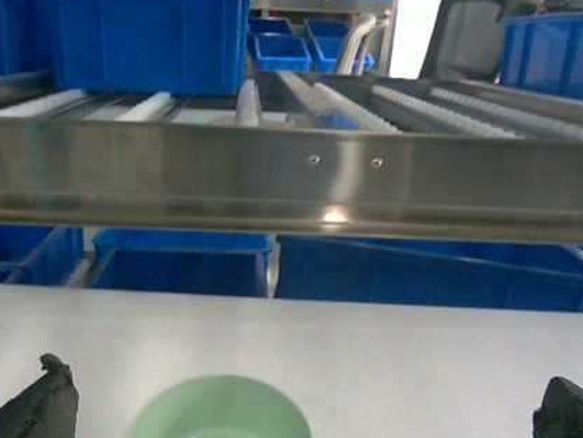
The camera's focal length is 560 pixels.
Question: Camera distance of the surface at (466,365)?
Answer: 20.2 in

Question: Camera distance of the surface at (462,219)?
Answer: 22.2 in

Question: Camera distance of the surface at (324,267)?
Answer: 32.6 in

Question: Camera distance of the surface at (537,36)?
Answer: 51.8 in

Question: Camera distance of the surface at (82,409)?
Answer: 16.4 in

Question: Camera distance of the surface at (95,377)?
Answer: 17.8 in

